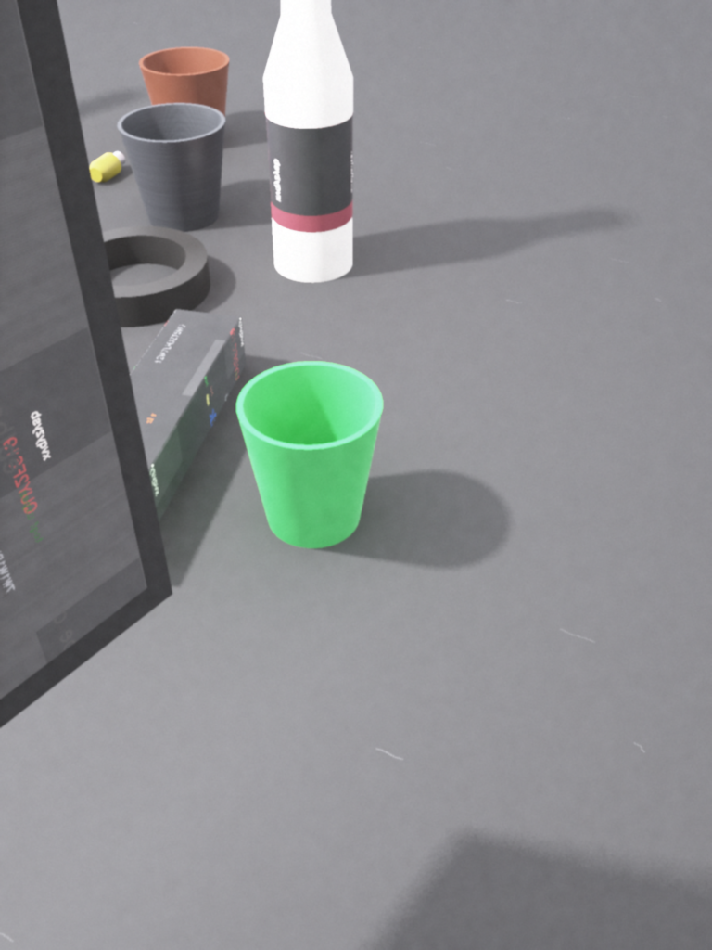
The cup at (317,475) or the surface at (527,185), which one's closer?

Looks like the cup at (317,475).

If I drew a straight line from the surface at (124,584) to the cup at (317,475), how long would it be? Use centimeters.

My estimate is 17.0 centimetres.

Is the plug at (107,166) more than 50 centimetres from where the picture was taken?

yes

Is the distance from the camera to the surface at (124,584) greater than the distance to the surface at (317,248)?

no

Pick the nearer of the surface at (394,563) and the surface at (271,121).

The surface at (394,563) is the nearer one.

